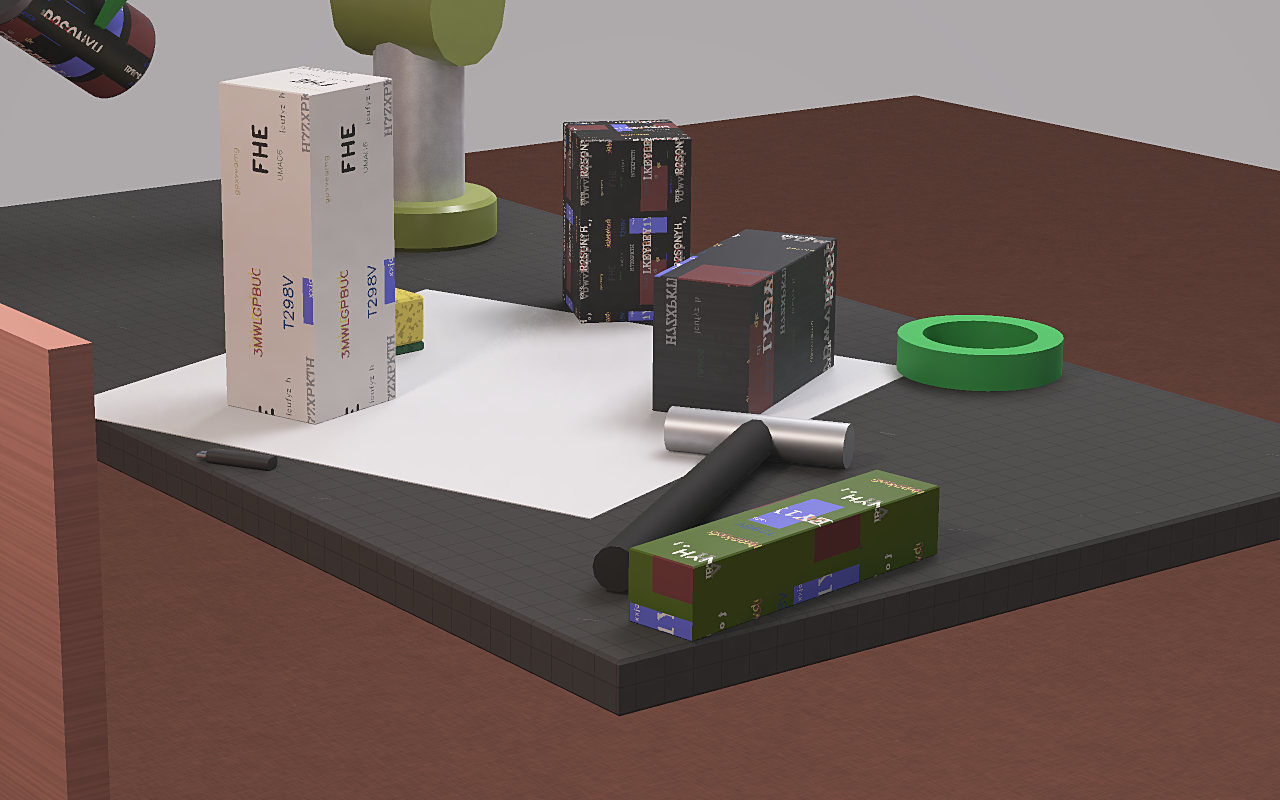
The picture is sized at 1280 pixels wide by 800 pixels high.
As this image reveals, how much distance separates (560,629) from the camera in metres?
1.532

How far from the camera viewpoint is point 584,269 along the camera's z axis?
213.1 cm

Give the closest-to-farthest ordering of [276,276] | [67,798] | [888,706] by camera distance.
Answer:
[67,798] → [276,276] → [888,706]

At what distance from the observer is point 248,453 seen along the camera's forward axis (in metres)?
1.799

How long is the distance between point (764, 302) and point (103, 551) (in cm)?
268.5

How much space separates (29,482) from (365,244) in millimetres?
632

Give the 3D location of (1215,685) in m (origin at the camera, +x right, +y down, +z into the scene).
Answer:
(0.740, 0.367, 3.944)

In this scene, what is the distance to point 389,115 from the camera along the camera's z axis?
189.4 centimetres

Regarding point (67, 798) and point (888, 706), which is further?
point (888, 706)

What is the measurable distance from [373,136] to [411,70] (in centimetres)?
46.6

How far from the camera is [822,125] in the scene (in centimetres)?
782.4

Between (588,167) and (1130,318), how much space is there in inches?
152.27

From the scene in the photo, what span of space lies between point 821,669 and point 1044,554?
2.345 meters

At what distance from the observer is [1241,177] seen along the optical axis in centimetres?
721.2

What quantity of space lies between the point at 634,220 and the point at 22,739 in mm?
884

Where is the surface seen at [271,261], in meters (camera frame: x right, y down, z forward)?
(-0.226, -0.085, 1.877)

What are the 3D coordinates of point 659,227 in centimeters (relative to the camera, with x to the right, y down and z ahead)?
(1.4, -12.0, 213.3)

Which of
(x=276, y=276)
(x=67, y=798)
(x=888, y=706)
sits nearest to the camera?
(x=67, y=798)

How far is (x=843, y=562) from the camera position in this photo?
1593mm

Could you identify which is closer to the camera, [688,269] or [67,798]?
[67,798]

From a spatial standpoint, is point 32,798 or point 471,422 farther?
point 471,422

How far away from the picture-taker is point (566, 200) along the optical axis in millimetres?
2177

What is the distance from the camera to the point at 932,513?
5.386 ft
